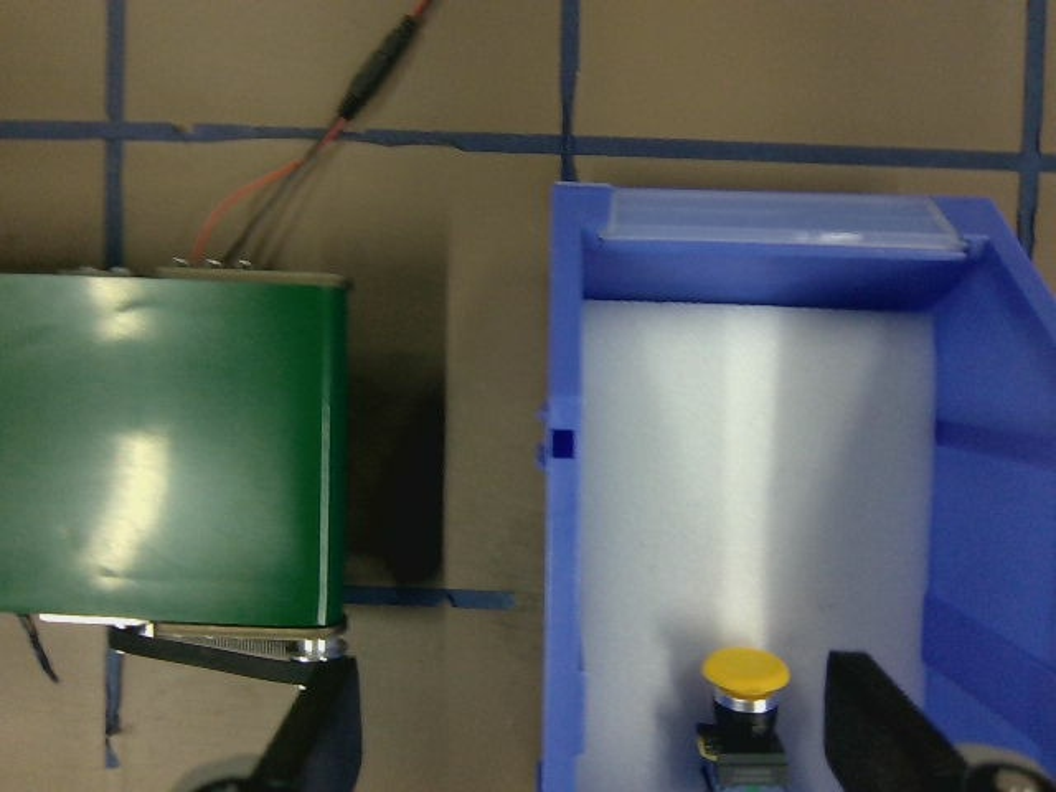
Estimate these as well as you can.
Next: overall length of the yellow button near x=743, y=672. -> Approximately 3.9 cm.
